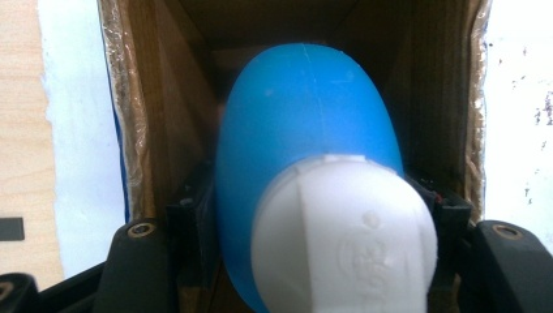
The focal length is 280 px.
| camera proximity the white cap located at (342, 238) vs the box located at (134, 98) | the white cap |
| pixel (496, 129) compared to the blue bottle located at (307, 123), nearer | the blue bottle located at (307, 123) |
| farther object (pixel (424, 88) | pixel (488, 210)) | pixel (488, 210) |
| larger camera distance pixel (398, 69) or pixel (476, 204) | pixel (398, 69) |
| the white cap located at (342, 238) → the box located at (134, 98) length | 2.4 inches |
